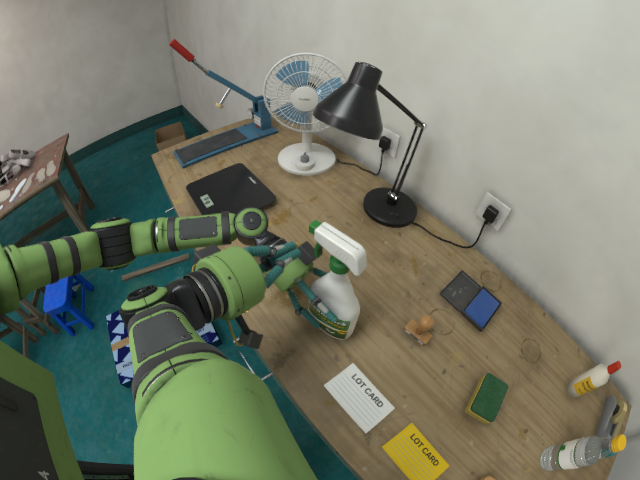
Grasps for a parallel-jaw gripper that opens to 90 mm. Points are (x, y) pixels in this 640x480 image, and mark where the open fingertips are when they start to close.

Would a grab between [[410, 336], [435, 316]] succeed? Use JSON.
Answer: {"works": true}

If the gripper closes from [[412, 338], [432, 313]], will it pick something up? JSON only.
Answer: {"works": true}

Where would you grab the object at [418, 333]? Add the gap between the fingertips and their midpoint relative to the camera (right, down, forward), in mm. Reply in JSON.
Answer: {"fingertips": [[412, 314], [436, 335]], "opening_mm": 71, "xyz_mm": [216, 176, 540]}

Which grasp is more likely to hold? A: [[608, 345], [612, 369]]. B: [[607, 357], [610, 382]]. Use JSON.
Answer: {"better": "B", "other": "finger_hits_object"}

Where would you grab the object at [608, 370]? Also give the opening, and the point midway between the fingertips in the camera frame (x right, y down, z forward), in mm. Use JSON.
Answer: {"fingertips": [[602, 361], [613, 383]], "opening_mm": 65, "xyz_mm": [644, 295, 340]}

